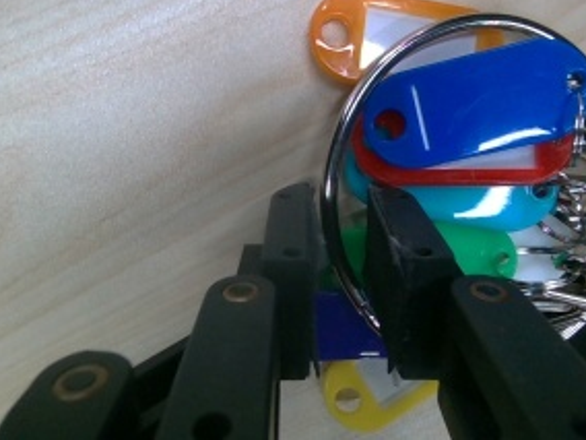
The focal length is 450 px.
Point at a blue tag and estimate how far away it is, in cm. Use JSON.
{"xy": [490, 102], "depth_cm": 8.3}
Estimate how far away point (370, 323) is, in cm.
9.3
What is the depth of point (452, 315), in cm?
6.8
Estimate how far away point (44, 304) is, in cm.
10.7
